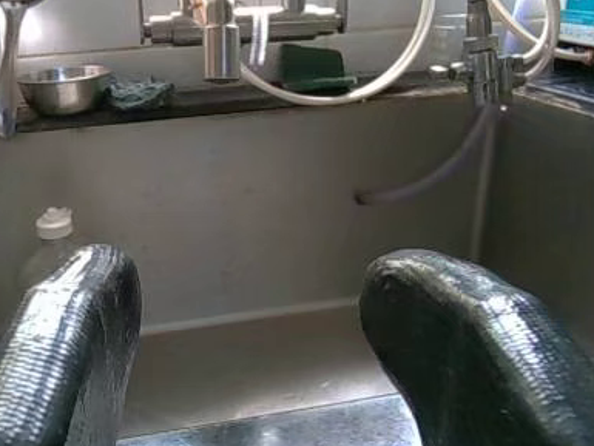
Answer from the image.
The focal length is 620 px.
I'm curious how wide the bowl at (57, 91) is. I need it in inches. Number only.
Answer: 2.8
I'd like the distance from the camera to the bowl at (57, 91). I need it in inches. Number only.
Answer: 20.9
